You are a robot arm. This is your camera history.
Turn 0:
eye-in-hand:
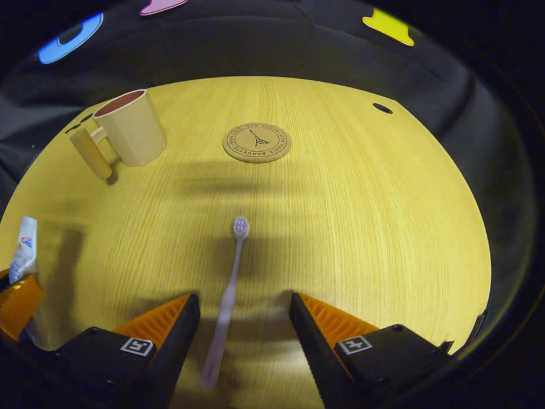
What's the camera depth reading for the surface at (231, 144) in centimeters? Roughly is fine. From the look of it, the surface at (231, 144) is 24 cm from the camera.
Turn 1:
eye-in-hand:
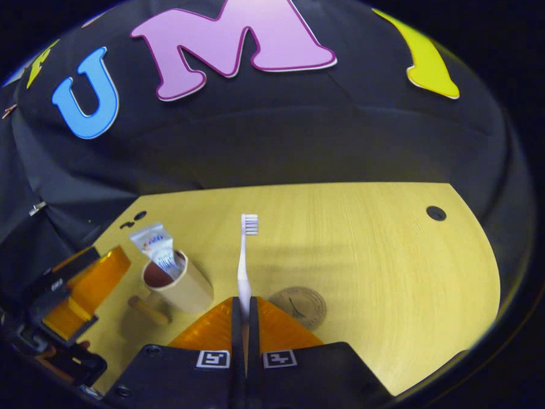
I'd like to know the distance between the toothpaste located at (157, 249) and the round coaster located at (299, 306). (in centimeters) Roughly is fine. distance from the toothpaste located at (157, 249) to the round coaster located at (299, 306) is roughly 22 cm
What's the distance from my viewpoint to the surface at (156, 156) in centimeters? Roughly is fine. From the lens, the surface at (156, 156) is about 46 cm away.
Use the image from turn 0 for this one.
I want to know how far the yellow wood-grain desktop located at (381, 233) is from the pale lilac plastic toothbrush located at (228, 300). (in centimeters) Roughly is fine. distance from the yellow wood-grain desktop located at (381, 233) to the pale lilac plastic toothbrush located at (228, 300) is roughly 17 cm
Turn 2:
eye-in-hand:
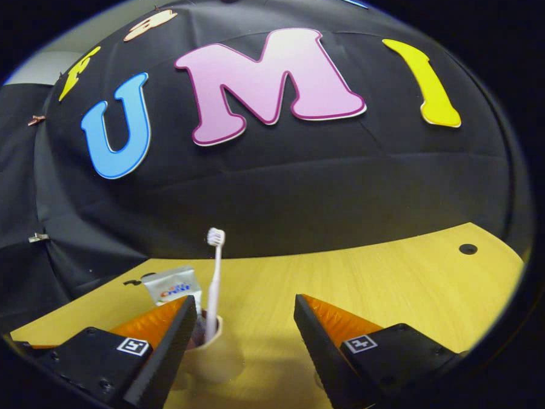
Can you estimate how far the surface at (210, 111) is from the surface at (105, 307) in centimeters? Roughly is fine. The segment joining the surface at (105, 307) and the surface at (210, 111) has a length of 54 cm.
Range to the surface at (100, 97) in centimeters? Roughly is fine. Measured from the camera, the surface at (100, 97) is 32 cm away.
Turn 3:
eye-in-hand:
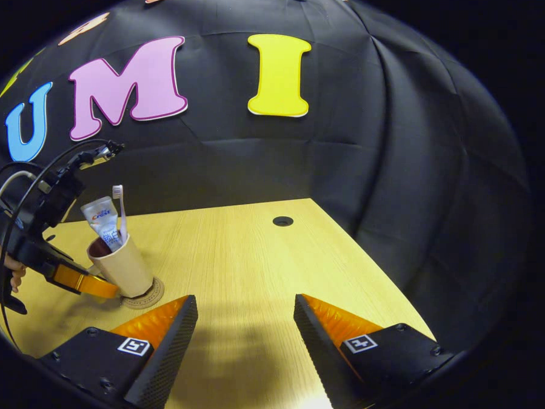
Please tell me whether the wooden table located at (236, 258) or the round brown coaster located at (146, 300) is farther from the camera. In this photo, of the wooden table located at (236, 258) and the round brown coaster located at (146, 300), the more distant one is the wooden table.
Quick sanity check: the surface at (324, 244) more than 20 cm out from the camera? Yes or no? Yes.
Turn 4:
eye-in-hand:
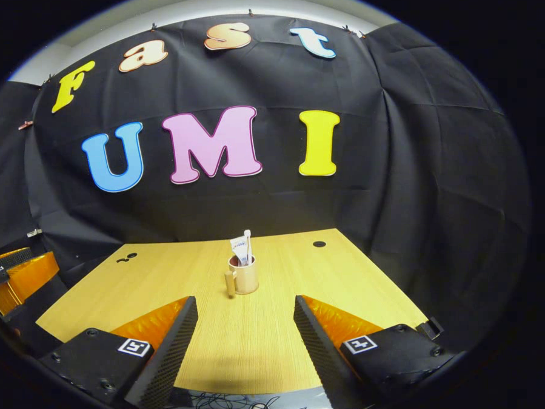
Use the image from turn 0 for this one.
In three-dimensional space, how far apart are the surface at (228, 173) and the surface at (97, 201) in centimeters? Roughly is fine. The distance of the surface at (228, 173) from the surface at (97, 201) is about 18 cm.
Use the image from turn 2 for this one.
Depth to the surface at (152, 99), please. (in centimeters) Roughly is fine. Relative to the camera, the surface at (152, 99) sits at a depth of 35 cm.
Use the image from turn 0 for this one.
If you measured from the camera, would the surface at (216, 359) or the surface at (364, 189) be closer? Of the surface at (216, 359) and the surface at (364, 189), the camera is closer to the surface at (216, 359).
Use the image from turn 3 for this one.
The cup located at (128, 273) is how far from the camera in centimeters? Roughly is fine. The distance between the lens and the cup located at (128, 273) is 20 cm.
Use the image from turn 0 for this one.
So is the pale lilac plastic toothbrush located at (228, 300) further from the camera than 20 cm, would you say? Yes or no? No.
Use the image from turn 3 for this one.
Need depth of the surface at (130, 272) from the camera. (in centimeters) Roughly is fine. From the look of it, the surface at (130, 272) is 21 cm from the camera.
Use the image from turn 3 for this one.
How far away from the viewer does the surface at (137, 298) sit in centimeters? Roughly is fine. The surface at (137, 298) appears at a camera distance of 22 cm.
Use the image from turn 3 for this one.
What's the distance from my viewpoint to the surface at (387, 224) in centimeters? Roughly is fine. Measured from the camera, the surface at (387, 224) is 56 cm away.
